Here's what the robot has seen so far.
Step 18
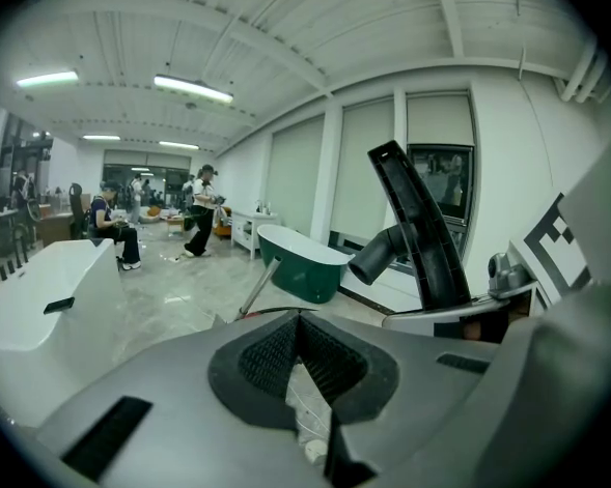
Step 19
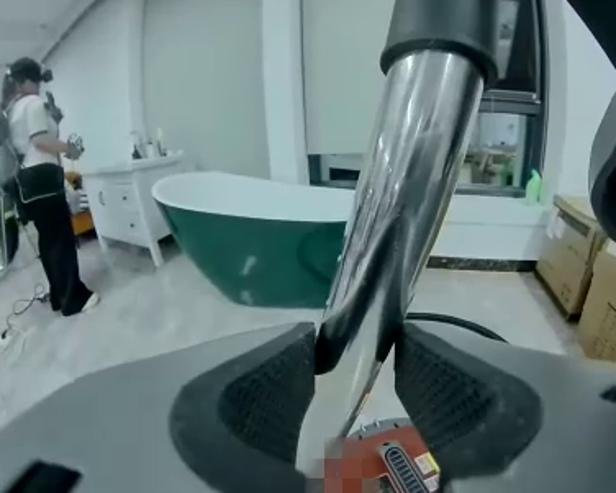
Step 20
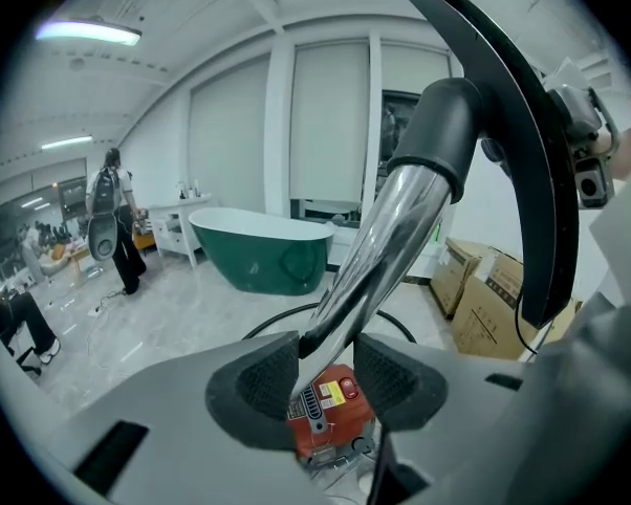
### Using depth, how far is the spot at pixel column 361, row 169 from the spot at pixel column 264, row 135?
About 1.04 meters.

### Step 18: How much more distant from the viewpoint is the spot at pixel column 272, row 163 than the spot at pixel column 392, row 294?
Approximately 1.52 meters.

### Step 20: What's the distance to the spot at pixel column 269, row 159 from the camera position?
The camera is 1.46 meters from the spot at pixel column 269, row 159.

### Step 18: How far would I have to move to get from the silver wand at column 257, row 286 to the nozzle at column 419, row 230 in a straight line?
Roughly 0.57 meters.

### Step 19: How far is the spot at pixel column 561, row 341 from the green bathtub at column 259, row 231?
The distance is about 1.48 meters.

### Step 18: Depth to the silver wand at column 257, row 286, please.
Estimated at 0.59 meters.

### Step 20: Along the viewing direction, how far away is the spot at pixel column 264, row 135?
That's 1.37 meters.

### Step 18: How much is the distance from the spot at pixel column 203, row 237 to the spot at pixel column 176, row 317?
About 1.56 meters apart.

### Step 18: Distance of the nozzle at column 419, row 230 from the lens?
Its depth is about 0.15 meters.

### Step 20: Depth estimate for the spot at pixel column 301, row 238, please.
The depth is 1.46 meters.

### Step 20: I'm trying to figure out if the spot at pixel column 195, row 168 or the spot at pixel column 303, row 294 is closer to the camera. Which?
That's the spot at pixel column 303, row 294.

